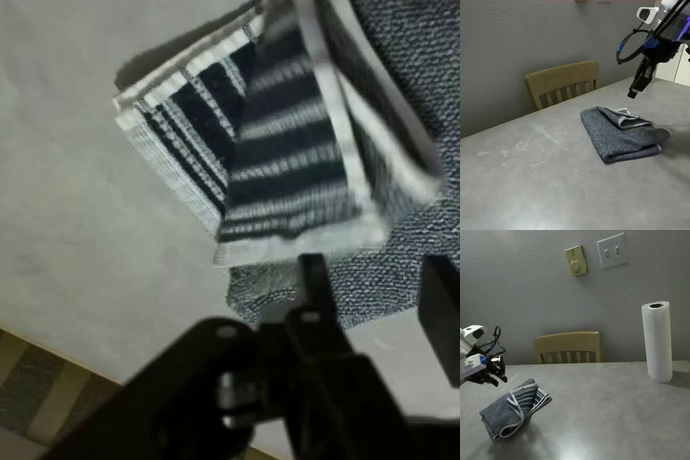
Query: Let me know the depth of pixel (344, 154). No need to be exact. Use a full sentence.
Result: Pixel (344, 154) has a depth from the camera of 11 inches.
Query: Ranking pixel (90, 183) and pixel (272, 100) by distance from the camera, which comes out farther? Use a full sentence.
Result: Of pixel (90, 183) and pixel (272, 100), the one farther from the camera is pixel (90, 183).
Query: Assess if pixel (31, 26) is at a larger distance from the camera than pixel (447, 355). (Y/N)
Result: Y
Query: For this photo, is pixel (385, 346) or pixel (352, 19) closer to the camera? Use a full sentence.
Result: Of pixel (385, 346) and pixel (352, 19), the lower depth value goes to pixel (352, 19).
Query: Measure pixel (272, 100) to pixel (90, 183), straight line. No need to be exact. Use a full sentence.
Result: A string stretched from pixel (272, 100) to pixel (90, 183) would measure 6 inches.
